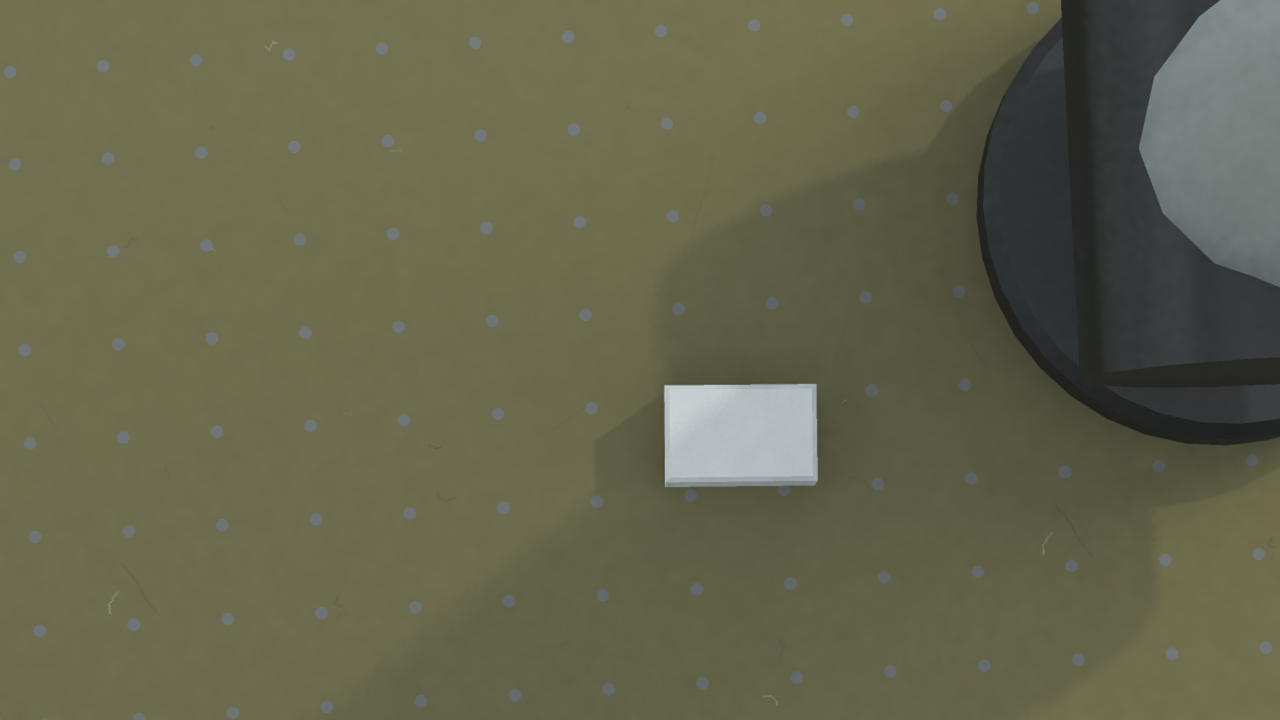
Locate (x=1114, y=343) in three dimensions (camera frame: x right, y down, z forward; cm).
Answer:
(11.8, -0.4, 124.8)

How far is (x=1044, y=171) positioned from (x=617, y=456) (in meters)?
0.142

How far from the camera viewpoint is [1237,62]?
1.125 metres

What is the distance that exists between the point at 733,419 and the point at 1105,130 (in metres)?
0.164

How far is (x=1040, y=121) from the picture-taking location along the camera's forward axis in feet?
4.481

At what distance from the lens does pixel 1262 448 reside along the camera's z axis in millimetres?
1394

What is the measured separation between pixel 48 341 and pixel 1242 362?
13.82 inches

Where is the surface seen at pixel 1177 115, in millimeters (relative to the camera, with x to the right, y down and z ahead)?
(127, -58, 1193)

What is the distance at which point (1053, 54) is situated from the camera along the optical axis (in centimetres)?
136.7

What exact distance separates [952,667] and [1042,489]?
5.5 centimetres

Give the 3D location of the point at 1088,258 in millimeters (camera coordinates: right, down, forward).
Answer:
(112, -25, 1262)

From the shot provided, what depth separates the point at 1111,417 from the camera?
54.40 inches

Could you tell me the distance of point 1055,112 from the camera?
136.6 centimetres

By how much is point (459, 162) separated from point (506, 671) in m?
0.142

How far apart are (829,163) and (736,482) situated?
96 millimetres

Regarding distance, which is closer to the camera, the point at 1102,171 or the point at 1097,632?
the point at 1102,171

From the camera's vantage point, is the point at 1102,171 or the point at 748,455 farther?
the point at 748,455

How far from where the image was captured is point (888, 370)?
1.396 metres

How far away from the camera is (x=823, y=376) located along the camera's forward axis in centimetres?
139.6

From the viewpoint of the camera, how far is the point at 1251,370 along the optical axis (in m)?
1.265
